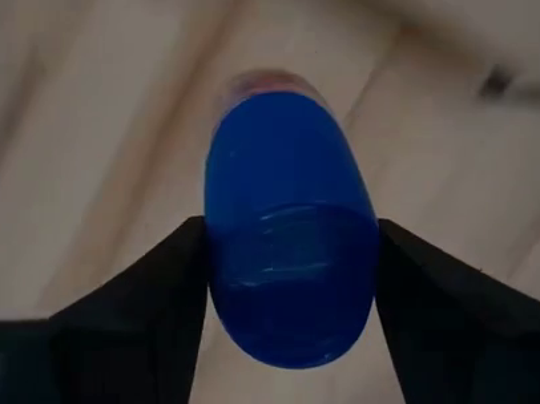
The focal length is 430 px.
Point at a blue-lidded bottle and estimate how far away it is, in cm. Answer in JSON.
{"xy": [289, 246], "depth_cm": 8.8}
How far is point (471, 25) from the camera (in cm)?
18.0
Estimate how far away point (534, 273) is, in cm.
25.8
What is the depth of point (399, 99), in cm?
23.0
